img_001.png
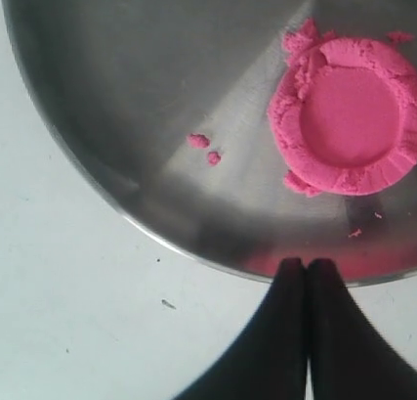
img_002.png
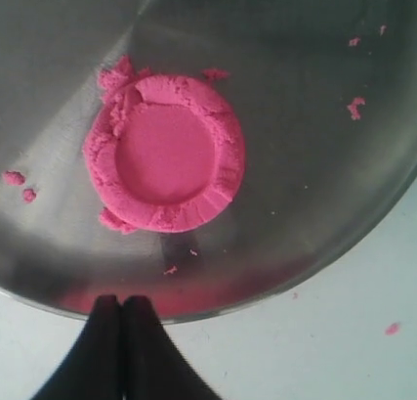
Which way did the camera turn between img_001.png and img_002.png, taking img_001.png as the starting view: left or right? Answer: Right
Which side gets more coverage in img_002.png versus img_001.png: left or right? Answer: Right
